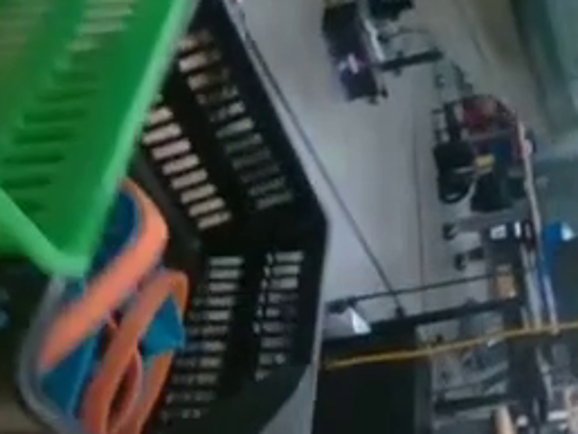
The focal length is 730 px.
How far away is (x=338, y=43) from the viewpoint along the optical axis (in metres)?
4.586

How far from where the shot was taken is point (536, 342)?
3.010 meters

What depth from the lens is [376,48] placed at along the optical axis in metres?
4.812

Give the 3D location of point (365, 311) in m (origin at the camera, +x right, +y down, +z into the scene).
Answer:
(0.426, 0.519, 3.980)

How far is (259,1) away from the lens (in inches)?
138.96

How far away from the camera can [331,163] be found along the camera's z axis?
4077 millimetres

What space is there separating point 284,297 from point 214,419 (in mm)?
182

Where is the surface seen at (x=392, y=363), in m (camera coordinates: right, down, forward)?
(0.372, 0.523, 2.565)

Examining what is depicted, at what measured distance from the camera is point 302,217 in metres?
0.283

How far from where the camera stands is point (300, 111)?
378.4 cm

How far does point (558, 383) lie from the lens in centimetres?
302.0

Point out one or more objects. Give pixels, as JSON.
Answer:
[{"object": "black tray", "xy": [190, 243]}]
